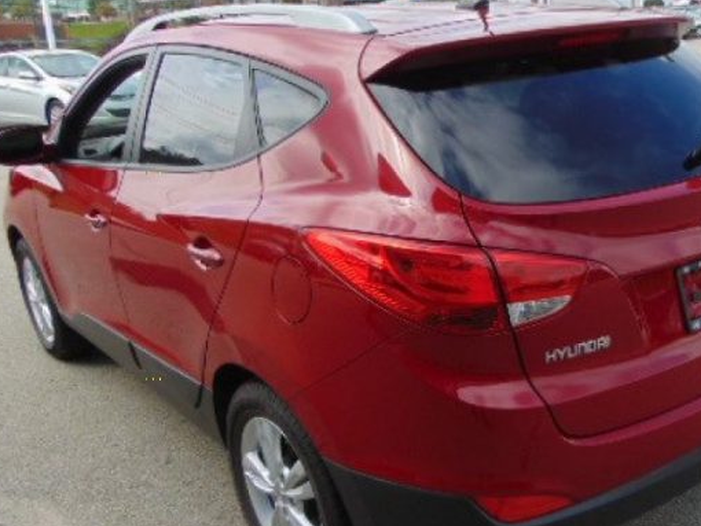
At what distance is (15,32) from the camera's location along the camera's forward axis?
184 ft

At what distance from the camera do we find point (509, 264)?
6.43ft

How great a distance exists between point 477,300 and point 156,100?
184 cm

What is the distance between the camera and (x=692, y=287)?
2.18 m

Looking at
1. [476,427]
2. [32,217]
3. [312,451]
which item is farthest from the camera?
[32,217]

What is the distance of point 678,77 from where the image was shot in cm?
258

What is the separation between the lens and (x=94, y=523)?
10.6 ft

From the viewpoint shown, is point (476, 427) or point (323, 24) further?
point (323, 24)

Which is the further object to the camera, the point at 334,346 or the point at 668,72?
the point at 668,72

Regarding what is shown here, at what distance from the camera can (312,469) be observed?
2366mm

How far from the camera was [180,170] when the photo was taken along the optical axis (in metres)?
3.00

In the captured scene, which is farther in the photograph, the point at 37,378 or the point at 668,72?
the point at 37,378

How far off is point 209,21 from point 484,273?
1.85 metres

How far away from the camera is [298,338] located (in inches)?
89.4

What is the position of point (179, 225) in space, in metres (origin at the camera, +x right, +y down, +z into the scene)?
(-0.56, -0.12, 2.85)

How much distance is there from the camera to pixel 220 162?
2790 millimetres

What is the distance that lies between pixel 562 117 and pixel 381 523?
118 centimetres

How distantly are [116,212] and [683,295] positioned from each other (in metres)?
2.15

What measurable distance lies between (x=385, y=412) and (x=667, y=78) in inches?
53.2

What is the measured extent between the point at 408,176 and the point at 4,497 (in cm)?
234

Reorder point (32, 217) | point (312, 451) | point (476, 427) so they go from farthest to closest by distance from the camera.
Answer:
point (32, 217) → point (312, 451) → point (476, 427)

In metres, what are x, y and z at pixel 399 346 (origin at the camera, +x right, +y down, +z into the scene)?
(0.12, 0.20, 2.03)

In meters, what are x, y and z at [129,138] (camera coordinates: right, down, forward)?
(-0.86, -0.49, 3.44)
